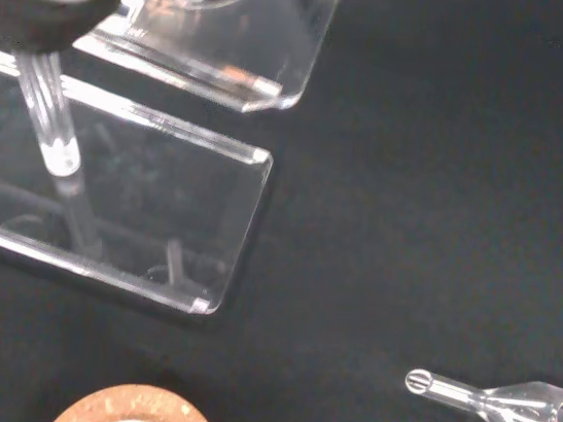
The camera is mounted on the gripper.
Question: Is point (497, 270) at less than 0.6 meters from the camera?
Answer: yes

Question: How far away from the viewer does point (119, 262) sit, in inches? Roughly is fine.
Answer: approximately 12 inches

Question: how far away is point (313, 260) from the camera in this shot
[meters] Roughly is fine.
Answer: approximately 0.33 meters

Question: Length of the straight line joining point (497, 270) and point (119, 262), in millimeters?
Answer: approximately 200 millimeters

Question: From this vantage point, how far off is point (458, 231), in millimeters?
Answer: approximately 351 millimeters

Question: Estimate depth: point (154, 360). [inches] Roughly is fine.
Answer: approximately 12 inches

